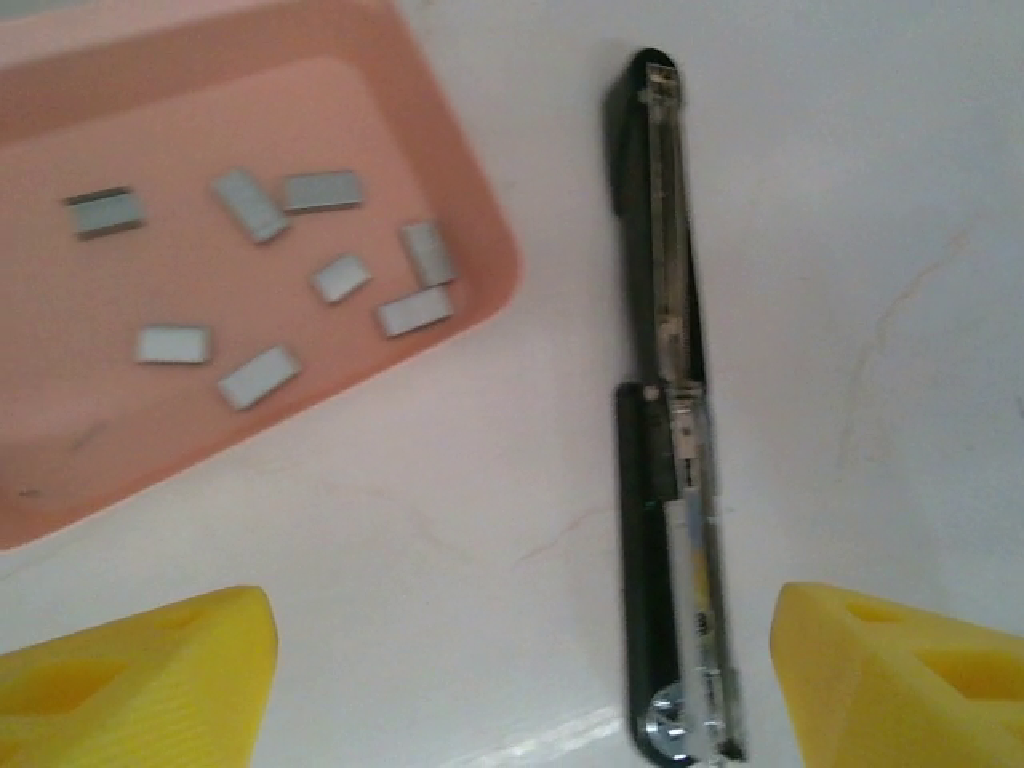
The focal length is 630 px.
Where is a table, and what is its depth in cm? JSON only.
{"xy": [448, 528], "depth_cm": 23.5}
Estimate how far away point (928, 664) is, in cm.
6.8
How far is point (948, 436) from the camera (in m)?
0.32
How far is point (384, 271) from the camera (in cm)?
23.7
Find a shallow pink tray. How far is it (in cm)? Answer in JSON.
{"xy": [480, 240], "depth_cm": 22.9}
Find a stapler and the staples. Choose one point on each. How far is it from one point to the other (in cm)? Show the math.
Stapler: at (680, 432), depth ≈ 24.1 cm
Staples: at (340, 277), depth ≈ 22.8 cm
Gap across the image ≈ 13.9 cm
Depth gap = 24.1 - 22.8 = 1.3 cm
Total distance = √(gap across the image² + depth gap²) = √(13.9² + 1.3²) = 14.0 cm
